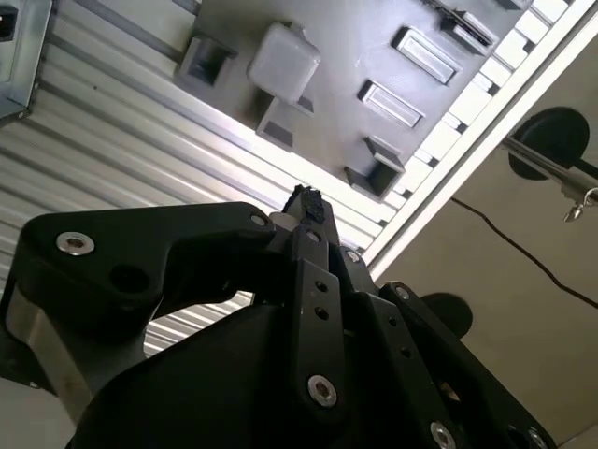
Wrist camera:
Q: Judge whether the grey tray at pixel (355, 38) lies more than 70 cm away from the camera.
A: No.
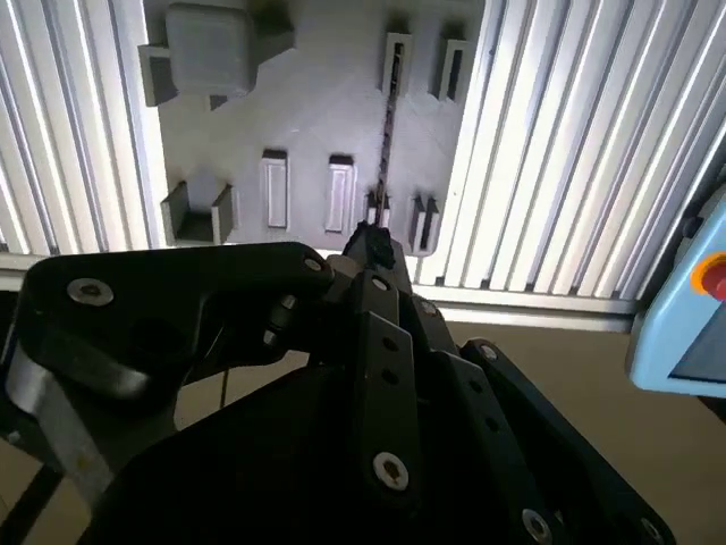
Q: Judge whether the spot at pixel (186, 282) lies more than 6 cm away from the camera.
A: Yes.
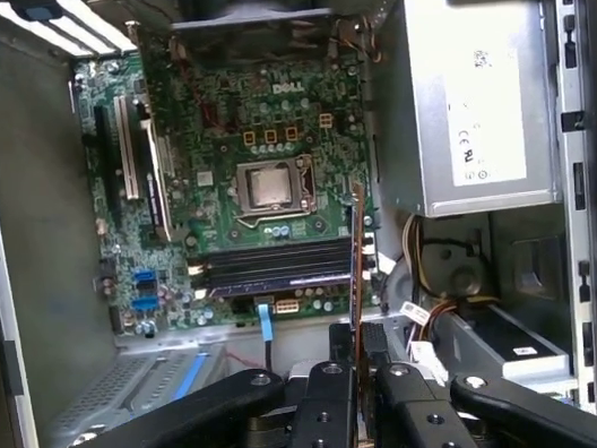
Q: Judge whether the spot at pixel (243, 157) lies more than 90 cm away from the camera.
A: No.
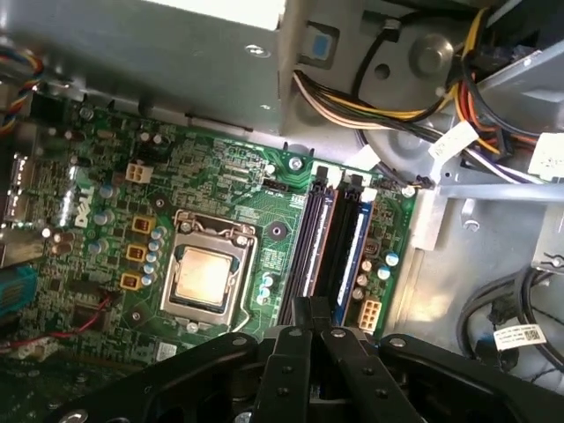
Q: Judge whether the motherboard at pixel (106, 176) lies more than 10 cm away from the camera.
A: Yes.
